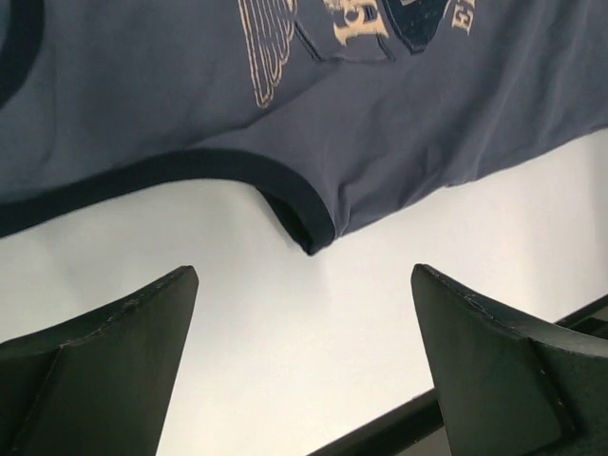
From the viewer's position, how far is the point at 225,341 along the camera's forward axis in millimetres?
228

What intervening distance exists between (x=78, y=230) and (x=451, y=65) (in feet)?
0.87

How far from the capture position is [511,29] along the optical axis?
0.28 meters

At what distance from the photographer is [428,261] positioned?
276 mm

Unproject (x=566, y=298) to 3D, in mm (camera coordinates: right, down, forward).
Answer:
(244, 66, 335)

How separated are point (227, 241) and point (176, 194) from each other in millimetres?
41

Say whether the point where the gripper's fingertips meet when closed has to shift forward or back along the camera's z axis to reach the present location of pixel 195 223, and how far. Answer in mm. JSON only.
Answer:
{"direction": "forward", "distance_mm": 69}

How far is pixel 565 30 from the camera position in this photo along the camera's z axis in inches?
11.72

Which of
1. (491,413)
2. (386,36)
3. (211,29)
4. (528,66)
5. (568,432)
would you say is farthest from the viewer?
(528,66)

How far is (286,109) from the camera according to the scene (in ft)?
0.72

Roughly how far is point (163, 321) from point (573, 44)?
14.70 inches

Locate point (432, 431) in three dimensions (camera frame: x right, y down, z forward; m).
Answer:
(0.103, 0.162, 0.288)

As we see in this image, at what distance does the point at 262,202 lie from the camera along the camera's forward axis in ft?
0.76

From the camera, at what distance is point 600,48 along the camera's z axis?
315 millimetres

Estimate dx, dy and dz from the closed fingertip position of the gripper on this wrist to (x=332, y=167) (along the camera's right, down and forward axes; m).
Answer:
(0.020, -0.056, 0.084)

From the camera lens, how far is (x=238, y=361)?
23.2cm

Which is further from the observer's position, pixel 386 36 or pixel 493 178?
pixel 493 178

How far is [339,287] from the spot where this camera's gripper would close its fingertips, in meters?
0.11

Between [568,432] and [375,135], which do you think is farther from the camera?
[375,135]

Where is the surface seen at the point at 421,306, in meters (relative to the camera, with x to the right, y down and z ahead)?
(0.045, 0.030, 0.139)

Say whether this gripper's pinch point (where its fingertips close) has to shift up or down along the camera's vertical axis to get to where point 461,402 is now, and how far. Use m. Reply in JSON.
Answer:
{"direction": "down", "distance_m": 0.032}

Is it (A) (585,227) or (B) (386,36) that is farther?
(A) (585,227)

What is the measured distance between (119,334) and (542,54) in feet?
1.17

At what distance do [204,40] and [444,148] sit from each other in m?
0.17

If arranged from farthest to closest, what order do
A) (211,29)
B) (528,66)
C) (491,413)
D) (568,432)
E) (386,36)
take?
(528,66) → (386,36) → (211,29) → (491,413) → (568,432)

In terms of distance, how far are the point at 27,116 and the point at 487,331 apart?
21.1 centimetres

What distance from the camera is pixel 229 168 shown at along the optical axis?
0.711 feet
